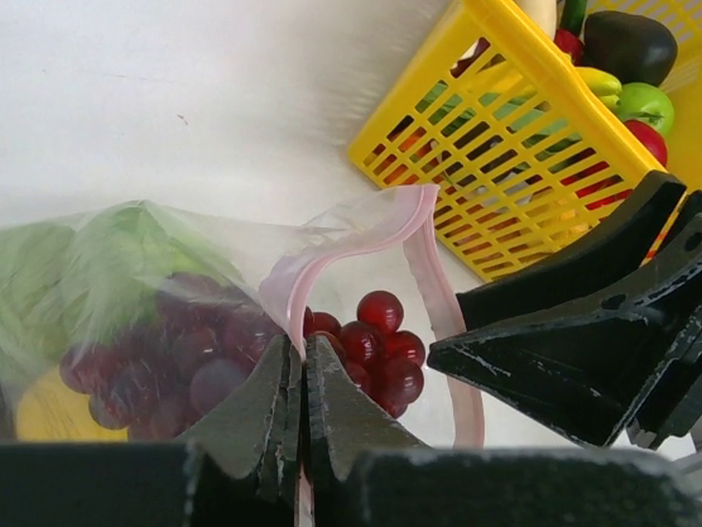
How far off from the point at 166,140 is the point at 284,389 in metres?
0.420

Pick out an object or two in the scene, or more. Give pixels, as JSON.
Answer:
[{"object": "pink zipper", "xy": [443, 315]}]

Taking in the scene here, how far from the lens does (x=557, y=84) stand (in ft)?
1.187

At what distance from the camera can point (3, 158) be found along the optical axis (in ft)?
1.281

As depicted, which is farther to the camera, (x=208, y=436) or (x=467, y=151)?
(x=467, y=151)

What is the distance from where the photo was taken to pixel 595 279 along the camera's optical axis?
244 millimetres

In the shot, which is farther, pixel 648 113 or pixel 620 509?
pixel 648 113

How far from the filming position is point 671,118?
575mm

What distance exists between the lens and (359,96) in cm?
61.0

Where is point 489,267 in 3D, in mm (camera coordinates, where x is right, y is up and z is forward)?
(138, -5, 572)

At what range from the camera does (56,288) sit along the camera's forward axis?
296mm

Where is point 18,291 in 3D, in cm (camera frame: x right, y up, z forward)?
(-20.0, -1.7, 30.2)

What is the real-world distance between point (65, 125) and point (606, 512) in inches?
19.06

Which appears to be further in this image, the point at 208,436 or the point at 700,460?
the point at 700,460

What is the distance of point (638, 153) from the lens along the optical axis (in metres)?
0.374

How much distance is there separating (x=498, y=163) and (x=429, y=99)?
3.03 inches

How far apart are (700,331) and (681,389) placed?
24 millimetres

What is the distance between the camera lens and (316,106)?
1.874 ft
